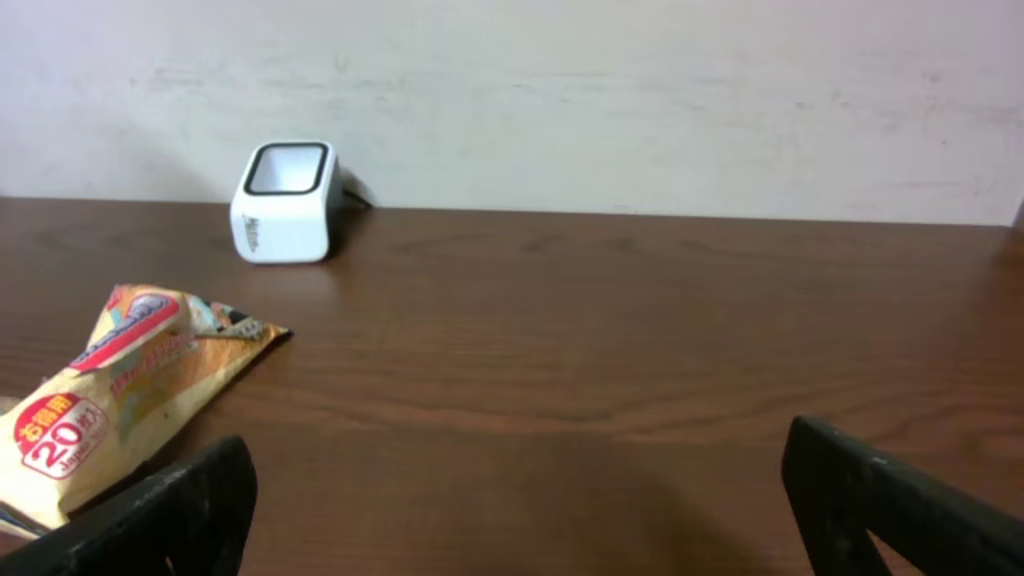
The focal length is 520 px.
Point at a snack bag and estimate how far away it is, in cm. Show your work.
Position in the image: (172, 341)
Opposite edges: (77, 358), (159, 447)
Apparent size = √((159 − 77)² + (447 − 358)²) = 121 px
True size ≈ 6.5 cm
Depth = focal length × true size ÷ apparent size = 520 × 6.5 ÷ 121 = 27.9 cm
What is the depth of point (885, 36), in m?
0.500
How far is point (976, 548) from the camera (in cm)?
5.7
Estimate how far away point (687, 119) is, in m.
0.547
